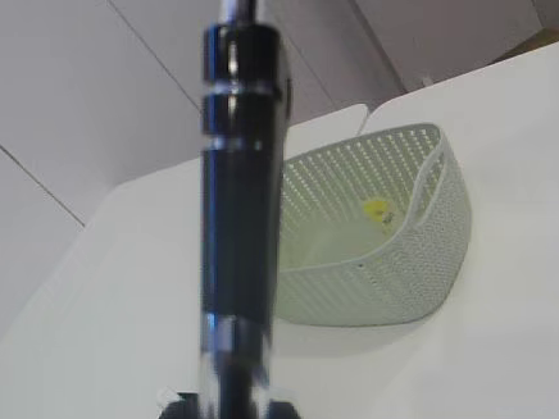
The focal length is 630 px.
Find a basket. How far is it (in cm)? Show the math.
Location: (376, 221)
Edge pixels: (373, 133), (373, 324)
Size in pixels = 324 - 133 = 191 px
Real size ≈ 16.9 cm
Distance = focal length · real size / size in pixels = 630 · 16.9 / 191 = 55.7 cm
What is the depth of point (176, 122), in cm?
131.5
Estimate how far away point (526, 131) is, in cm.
56.7
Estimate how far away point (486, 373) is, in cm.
43.0
